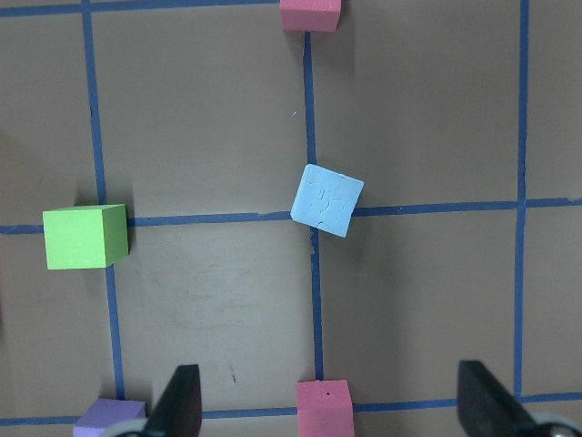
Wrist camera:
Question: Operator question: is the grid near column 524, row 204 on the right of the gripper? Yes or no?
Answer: Yes.

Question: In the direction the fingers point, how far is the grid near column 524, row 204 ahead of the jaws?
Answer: 333 mm.

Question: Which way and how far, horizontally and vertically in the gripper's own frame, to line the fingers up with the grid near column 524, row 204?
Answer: Right: 251 mm, up: 39 mm.

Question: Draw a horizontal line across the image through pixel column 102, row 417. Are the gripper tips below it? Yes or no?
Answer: No.

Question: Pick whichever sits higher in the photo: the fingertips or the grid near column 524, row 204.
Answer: The grid near column 524, row 204.

